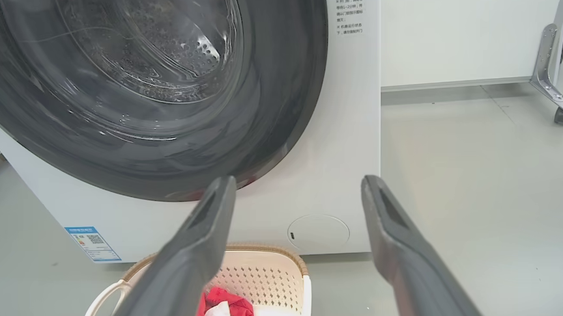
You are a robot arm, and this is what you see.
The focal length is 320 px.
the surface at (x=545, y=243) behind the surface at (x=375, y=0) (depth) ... 200 millimetres
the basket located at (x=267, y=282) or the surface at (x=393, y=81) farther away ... The surface at (x=393, y=81)
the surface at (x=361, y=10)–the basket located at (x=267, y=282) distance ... 419 millimetres
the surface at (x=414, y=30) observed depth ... 901 millimetres
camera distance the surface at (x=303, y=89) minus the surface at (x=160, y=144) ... -84 millimetres
